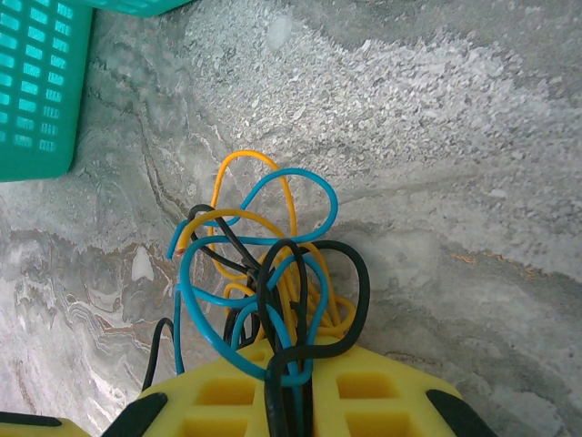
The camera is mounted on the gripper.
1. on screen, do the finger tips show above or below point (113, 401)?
Above.
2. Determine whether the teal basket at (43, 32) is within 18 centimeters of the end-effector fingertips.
No.
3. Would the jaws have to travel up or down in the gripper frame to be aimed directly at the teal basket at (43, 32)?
Up.
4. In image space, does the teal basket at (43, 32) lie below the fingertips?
No.
